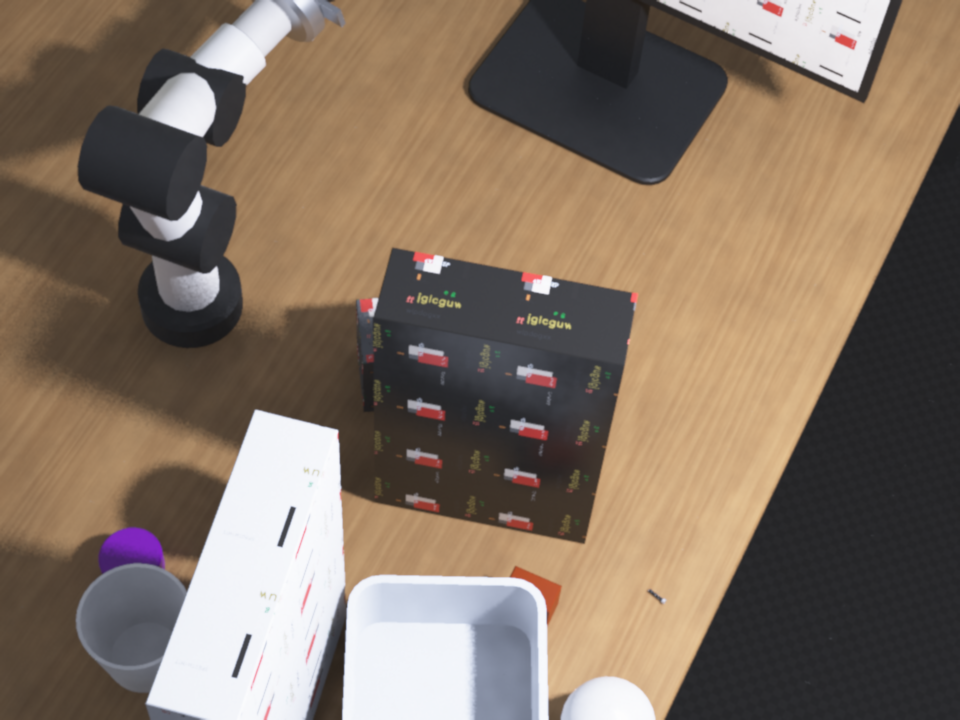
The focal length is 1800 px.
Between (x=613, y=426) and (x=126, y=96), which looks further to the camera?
(x=126, y=96)

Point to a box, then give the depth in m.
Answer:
(495,392), 1.334 m

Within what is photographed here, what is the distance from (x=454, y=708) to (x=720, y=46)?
2.454 feet

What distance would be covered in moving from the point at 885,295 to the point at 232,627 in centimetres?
183.8

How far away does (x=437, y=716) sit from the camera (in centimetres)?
143.4

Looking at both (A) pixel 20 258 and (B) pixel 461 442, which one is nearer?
(B) pixel 461 442

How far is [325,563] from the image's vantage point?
4.256ft

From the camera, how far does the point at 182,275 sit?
1531mm

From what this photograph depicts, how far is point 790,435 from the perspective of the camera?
1584 millimetres

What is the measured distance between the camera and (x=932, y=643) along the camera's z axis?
97.66 inches

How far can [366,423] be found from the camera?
5.155 feet

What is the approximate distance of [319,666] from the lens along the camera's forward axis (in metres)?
1.395

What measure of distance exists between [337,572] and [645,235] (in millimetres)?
498

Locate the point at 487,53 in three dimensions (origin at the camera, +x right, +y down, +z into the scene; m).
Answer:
(0.007, -0.305, 1.792)

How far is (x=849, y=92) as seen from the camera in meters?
1.591

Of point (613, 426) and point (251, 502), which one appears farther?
point (613, 426)

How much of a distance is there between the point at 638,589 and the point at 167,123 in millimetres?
541

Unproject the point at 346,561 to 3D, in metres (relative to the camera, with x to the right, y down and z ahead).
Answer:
(-0.111, 0.168, 1.503)
